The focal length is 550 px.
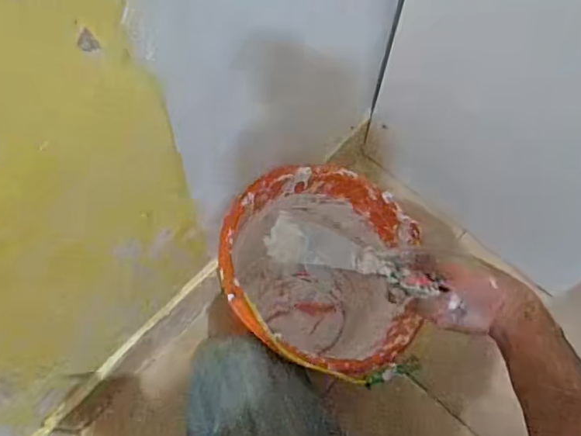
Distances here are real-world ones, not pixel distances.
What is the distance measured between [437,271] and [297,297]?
0.329 metres

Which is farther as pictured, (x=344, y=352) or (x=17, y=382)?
(x=344, y=352)

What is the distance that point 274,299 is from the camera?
856 millimetres

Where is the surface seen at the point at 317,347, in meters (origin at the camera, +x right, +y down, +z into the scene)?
(0.042, 0.201, 0.850)

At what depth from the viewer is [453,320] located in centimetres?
57.1

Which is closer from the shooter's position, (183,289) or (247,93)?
(247,93)

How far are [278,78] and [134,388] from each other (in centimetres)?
52.3

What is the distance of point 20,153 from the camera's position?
13.86 inches

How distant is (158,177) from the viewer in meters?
0.515

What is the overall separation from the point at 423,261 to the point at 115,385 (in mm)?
520

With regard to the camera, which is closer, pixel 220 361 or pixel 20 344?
pixel 20 344

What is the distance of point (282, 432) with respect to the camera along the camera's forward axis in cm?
56.2

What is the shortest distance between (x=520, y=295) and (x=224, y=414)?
0.324 metres

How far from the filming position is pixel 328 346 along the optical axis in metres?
0.849

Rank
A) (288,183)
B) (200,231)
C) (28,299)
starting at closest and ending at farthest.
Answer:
(28,299), (200,231), (288,183)

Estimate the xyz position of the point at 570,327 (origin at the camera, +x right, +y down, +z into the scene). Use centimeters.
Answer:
(46.6, 18.2, 92.9)

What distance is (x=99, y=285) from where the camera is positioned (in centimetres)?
58.7

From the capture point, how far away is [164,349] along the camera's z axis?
841 millimetres

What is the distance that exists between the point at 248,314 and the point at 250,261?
0.225 meters

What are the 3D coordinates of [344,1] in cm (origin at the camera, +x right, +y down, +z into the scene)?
(5.7, -23.3, 59.2)

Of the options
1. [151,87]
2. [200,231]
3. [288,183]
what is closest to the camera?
[151,87]

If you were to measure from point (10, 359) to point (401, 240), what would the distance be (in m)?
0.498

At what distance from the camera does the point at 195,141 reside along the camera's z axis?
0.611 metres
